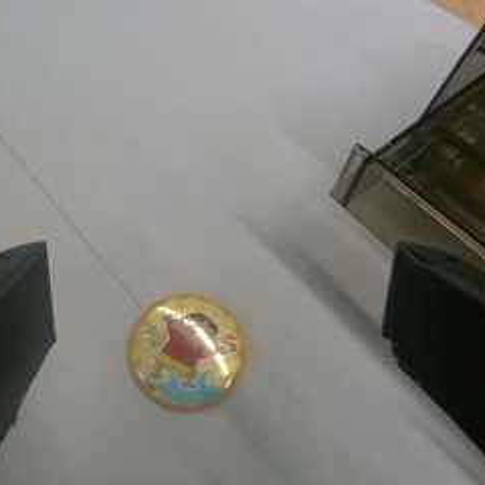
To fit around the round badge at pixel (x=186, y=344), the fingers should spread 43 millimetres.
